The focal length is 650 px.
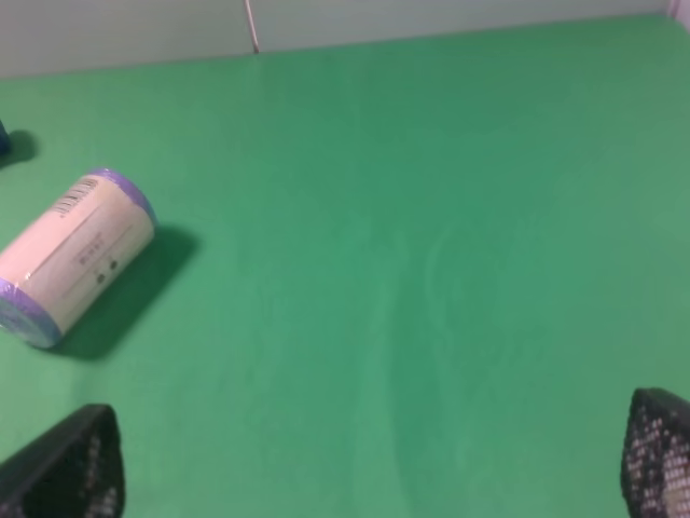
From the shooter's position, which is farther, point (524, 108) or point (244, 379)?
point (524, 108)

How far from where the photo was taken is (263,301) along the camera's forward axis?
0.443m

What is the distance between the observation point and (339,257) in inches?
18.31

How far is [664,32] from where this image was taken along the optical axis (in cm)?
62.7

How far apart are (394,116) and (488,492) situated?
0.331 metres

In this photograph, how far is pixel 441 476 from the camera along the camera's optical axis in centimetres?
35.8

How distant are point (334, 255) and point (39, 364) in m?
0.204

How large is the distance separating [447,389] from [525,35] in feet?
1.307

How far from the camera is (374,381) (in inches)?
15.66

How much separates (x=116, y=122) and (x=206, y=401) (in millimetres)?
304

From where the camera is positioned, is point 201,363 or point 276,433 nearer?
point 276,433

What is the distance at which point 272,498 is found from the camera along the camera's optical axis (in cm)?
35.5

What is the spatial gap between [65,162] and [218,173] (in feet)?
0.435

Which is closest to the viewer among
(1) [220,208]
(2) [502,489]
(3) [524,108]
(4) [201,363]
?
(2) [502,489]

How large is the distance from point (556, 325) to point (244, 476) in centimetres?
21.1

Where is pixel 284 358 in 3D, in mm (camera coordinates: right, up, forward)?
(-40, -62, 412)

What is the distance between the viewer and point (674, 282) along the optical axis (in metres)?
0.435

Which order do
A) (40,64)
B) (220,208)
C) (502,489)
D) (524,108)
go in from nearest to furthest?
(502,489) → (220,208) → (524,108) → (40,64)

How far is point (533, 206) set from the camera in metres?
0.487

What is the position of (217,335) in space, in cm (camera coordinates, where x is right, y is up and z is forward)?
(-8.5, -4.8, 42.7)

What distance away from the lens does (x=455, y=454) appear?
36.5cm

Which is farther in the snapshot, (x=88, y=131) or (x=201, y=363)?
(x=88, y=131)

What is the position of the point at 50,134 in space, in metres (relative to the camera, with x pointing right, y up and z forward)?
(-0.260, 0.110, 0.580)
